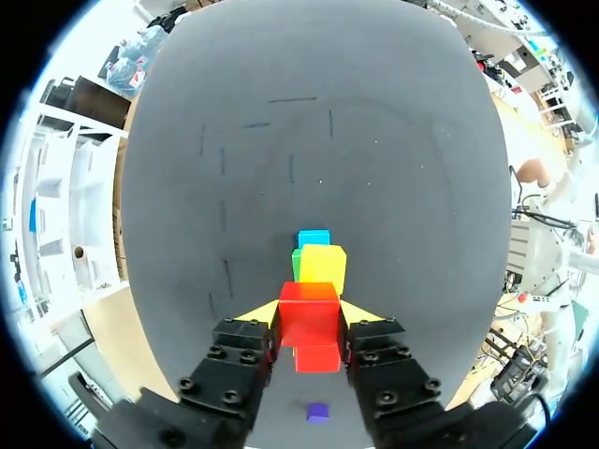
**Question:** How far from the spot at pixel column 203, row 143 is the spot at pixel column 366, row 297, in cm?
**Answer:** About 28.2 centimeters apart.

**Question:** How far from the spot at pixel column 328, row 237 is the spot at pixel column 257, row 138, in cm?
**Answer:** About 13.9 centimeters apart.

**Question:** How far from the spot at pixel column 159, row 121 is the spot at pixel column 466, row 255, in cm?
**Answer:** About 50.6 centimeters apart.

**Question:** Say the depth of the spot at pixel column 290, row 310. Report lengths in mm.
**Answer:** Somewhere near 97 millimeters.

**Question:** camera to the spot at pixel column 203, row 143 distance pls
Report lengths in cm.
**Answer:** I'd say 21.0 centimeters.

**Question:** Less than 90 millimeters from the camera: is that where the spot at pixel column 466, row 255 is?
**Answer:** nope

